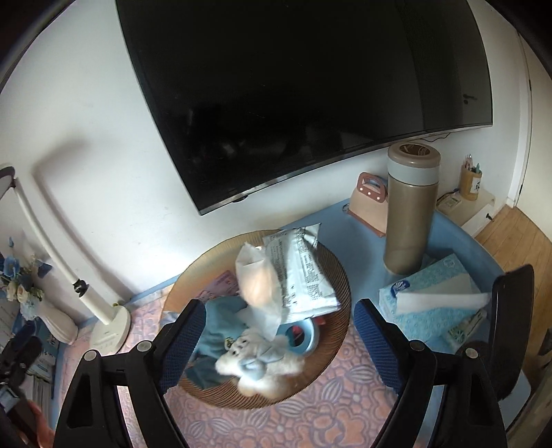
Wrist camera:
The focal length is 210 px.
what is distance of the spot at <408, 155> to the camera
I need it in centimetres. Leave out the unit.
18.8

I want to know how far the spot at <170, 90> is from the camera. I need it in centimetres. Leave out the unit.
17.9

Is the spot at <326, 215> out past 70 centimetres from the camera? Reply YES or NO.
NO

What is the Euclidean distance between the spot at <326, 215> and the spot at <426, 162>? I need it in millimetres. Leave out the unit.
297

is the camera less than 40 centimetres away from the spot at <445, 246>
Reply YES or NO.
YES

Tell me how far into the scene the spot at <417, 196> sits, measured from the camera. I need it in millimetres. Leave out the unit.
205

